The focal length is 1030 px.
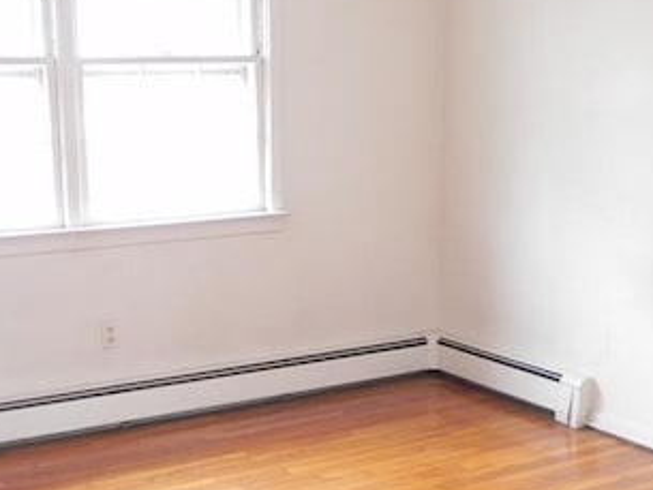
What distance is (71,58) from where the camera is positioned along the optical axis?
4.06 meters

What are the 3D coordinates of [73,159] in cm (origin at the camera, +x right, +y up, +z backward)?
(-101, 34, -409)

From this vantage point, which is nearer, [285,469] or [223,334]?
[285,469]

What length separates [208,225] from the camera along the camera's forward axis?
4443 millimetres

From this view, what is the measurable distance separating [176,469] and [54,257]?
100cm

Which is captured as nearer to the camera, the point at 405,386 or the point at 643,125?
the point at 643,125

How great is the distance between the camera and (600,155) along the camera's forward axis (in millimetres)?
4274

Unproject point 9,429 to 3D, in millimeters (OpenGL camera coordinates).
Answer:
(-1261, -729, -3965)

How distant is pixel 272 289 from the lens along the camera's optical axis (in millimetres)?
4666

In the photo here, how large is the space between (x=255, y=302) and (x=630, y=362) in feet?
5.25

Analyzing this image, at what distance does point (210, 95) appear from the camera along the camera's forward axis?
4486 millimetres

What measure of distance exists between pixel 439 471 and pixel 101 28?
2.20 meters

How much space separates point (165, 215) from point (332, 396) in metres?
1.17

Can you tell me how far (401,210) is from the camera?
5024 mm

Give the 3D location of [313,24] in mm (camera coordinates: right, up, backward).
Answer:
(-63, 963, -4653)

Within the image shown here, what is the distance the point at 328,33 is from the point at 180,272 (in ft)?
4.14

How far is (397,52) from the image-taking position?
4.91 m

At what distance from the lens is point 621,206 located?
4.20 m

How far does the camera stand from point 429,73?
502 cm

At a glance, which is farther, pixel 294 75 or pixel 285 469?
pixel 294 75

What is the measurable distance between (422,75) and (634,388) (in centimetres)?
178
